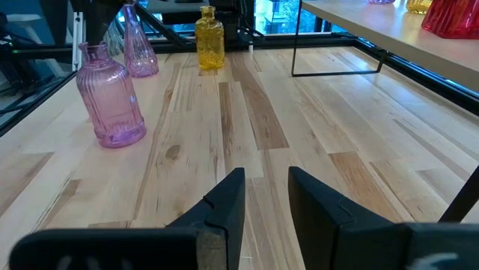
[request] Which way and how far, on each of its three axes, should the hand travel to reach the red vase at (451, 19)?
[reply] 17.2cm right, 7.6cm up, 14.0cm forward
